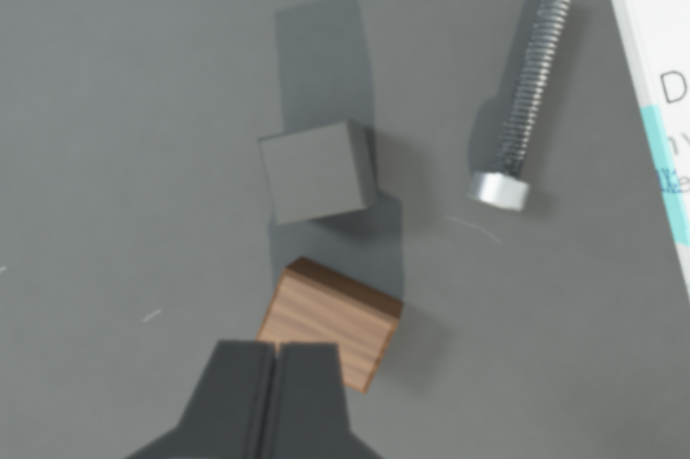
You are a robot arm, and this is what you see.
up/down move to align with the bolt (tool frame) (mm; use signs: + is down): -21
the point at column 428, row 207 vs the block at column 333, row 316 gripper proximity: block at column 333, row 316
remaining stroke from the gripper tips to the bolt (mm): 78
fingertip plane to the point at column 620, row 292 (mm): 62
